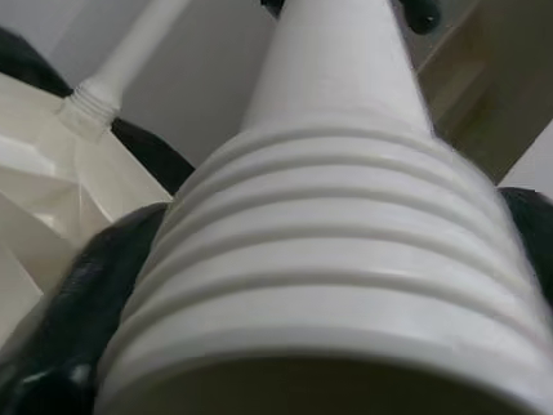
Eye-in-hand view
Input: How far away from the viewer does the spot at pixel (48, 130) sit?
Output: 0.559 m
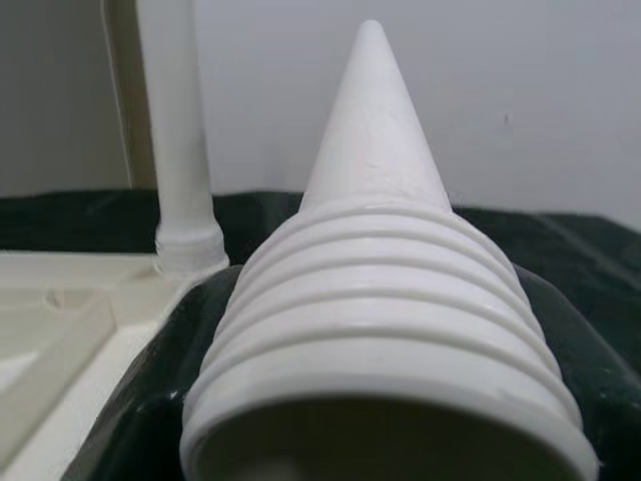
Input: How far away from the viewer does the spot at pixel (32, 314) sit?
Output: 0.266 m
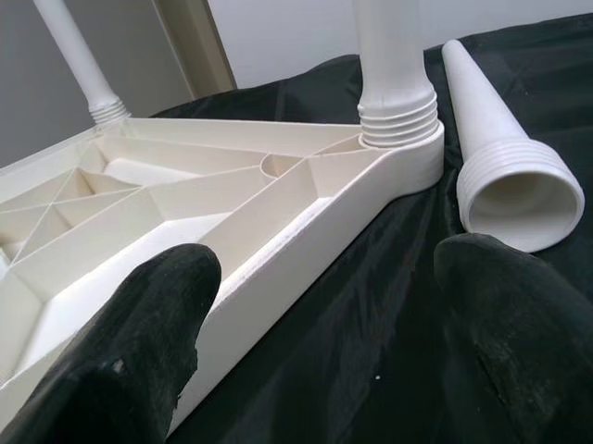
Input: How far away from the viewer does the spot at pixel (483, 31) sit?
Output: 0.500 m
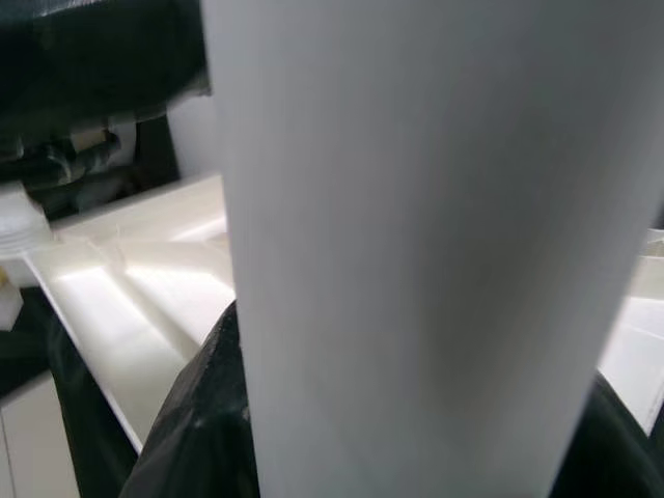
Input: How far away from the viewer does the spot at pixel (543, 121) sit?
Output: 0.045 m
